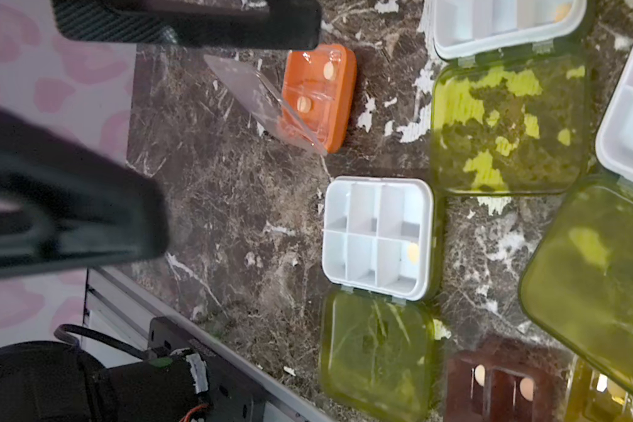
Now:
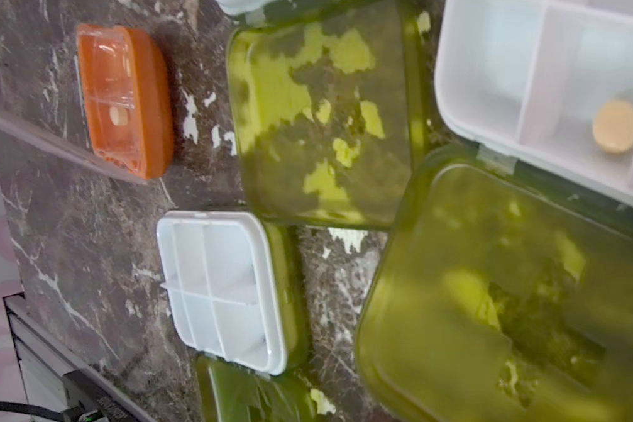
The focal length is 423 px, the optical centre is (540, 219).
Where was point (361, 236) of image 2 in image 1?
[505, 203]
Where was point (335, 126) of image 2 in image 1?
[500, 128]
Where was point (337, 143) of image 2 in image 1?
[499, 139]
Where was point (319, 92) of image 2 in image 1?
[492, 105]
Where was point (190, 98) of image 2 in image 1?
[371, 99]
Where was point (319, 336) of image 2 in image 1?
[449, 276]
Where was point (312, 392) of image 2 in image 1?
[434, 321]
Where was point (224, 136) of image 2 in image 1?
[396, 128]
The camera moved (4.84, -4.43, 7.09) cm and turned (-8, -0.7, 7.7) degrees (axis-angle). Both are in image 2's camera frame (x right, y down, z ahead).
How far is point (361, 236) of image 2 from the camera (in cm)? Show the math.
Same point in image 1: (505, 203)
Lens distortion: small
With the camera's turn undone = (505, 203) rotated by (8, 0.7, -7.7) degrees = (504, 148)
Disparity in x = 504 - 361 = 143 px
Pixels from centre = 504 - 540 = -36 px
Depth = (focal length × move right - pixels from centre × move ahead) / disparity = (423 × 4.84 - (-36) × 7.09) / 143 = (2047.32 - (-255.24)) / 143 = 2302.56 / 143 = 16.1 cm
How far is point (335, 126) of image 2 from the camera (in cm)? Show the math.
Same point in image 1: (500, 128)
Lens distortion: small
With the camera's turn undone = (500, 128) rotated by (8, 0.7, -7.7) degrees = (487, 70)
Disparity in x = 487 - 335 = 152 px
Pixels from centre = 487 - 540 = -53 px
Depth = (focal length × move right - pixels from centre × move ahead) / disparity = (423 × 4.84 - (-53) × 7.09) / 152 = (2047.32 - (-375.77)) / 152 = 2423.09 / 152 = 15.9 cm
